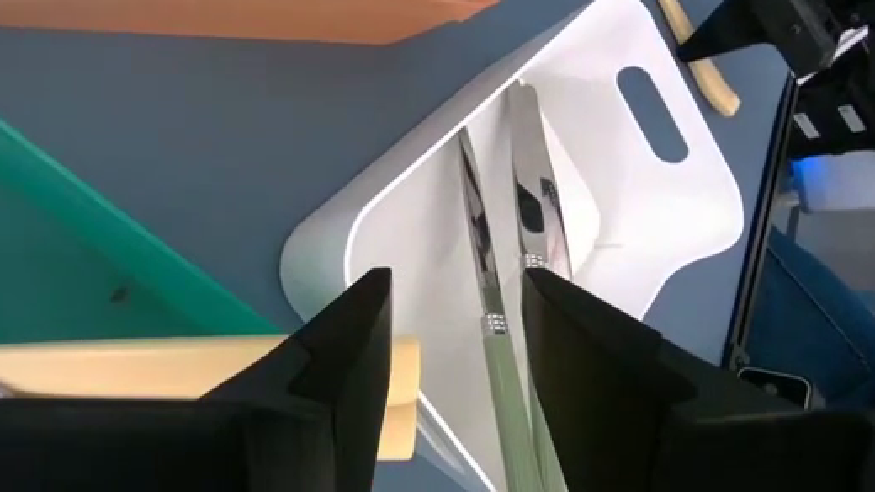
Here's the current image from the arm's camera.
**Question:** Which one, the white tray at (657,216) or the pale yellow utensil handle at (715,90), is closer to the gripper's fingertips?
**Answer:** white tray

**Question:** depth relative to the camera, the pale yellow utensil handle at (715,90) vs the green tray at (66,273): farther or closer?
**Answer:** farther

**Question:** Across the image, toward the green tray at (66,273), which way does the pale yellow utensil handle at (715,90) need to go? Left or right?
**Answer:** left

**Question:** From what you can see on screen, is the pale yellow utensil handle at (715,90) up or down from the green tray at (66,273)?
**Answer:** up

